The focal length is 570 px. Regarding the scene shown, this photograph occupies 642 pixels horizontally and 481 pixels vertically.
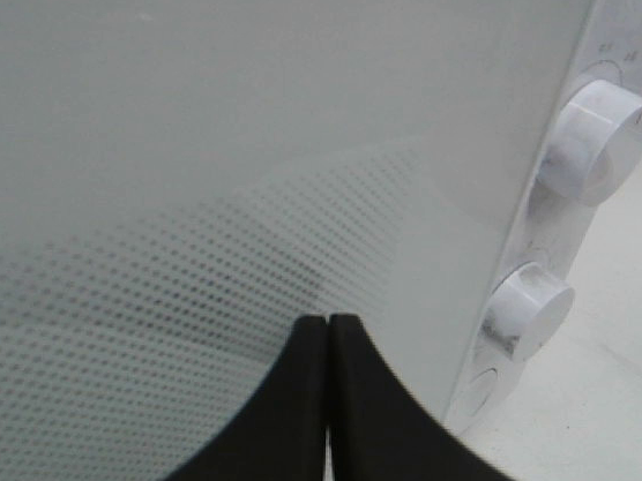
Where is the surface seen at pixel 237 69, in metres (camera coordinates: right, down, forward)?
(-0.015, -0.030, 0.100)

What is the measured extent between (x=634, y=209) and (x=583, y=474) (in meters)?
0.273

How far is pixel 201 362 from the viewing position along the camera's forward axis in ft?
0.400

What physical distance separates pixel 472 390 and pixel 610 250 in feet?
0.757

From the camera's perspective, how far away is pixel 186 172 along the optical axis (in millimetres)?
101

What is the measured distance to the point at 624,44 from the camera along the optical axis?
178 millimetres

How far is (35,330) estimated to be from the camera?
0.314ft

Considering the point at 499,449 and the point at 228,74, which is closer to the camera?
the point at 228,74

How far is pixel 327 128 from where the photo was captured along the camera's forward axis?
11.8cm

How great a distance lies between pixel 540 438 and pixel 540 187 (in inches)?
6.73

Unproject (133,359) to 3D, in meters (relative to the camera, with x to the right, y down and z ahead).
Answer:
(-0.035, 0.022, 0.110)

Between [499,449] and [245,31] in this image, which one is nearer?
[245,31]

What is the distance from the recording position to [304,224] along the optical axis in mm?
125

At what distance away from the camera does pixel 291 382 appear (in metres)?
0.090

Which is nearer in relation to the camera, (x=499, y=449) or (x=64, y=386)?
(x=64, y=386)

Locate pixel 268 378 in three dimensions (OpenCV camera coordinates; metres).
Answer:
(-0.008, 0.022, 0.091)

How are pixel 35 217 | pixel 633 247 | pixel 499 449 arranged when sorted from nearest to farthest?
pixel 35 217 < pixel 499 449 < pixel 633 247

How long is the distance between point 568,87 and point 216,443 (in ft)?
0.489

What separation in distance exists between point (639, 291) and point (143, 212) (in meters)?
0.401

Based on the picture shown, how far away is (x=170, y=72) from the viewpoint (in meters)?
0.093

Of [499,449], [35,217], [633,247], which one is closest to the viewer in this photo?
[35,217]

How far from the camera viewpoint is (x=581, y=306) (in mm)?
392

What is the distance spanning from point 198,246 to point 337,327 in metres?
0.031
